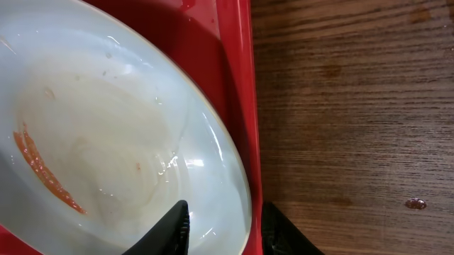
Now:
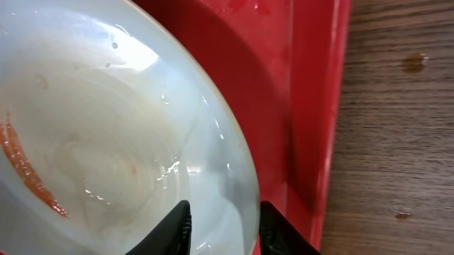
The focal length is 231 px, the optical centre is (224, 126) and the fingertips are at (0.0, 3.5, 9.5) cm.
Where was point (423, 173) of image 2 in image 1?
[354, 166]
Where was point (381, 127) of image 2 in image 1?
[312, 126]
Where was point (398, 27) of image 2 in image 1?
[313, 38]
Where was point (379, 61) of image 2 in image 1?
[301, 68]
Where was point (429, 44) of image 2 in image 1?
[341, 53]
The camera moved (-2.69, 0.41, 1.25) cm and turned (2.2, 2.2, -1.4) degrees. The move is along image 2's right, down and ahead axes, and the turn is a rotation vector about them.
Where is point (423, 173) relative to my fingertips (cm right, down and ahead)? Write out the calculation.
In image 1: (354, 166)
Lens distortion: small
Without the rotation = (354, 166) rotated by (-2.2, -2.2, 1.4) degrees = (342, 177)
Shift in x = 342 - 423 = -81 px
Pixels from centre = 342 - 224 = 118 px
Depth = (focal length * move right - pixels from centre * move ahead) / shift = (231 * (-2.69) - 118 * 1.25) / (-81) = (-621.39 - 147.5) / (-81) = -768.89 / (-81) = 9.5 cm
Right of the camera = (x - centre x) * depth / focal length = (423 - 224) * 9.5 / 231 = 8.2 cm
Down from the camera = (y - centre y) * depth / focal length = (173 - 126) * 9.5 / 231 = 1.9 cm
From the fingertips = (right, down, depth) - fingertips = (8.2, 1.9, 9.5) - (0.0, 3.5, 9.5) = (8.2, -1.6, 0.0) cm
Between the fingers? no
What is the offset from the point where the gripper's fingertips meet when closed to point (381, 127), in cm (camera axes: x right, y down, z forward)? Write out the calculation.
In image 1: (312, 126)
Lens distortion: small
Without the rotation = (312, 126) rotated by (-2.2, -2.2, 1.4) degrees = (302, 137)
Shift in x = 302 - 381 = -79 px
Pixels from centre = 302 - 224 = 78 px
Depth = (focal length * move right - pixels from centre * move ahead) / shift = (231 * (-2.69) - 78 * 1.25) / (-79) = (-621.39 - 97.5) / (-79) = -718.89 / (-79) = 9.1 cm
Right of the camera = (x - centre x) * depth / focal length = (381 - 224) * 9.1 / 231 = 6.2 cm
Down from the camera = (y - centre y) * depth / focal length = (127 - 126) * 9.1 / 231 = 0.0 cm
From the fingertips = (right, down, depth) - fingertips = (6.2, 0.0, 9.1) - (0.0, 3.5, 9.5) = (6.2, -3.5, -0.4) cm
Between the fingers? no
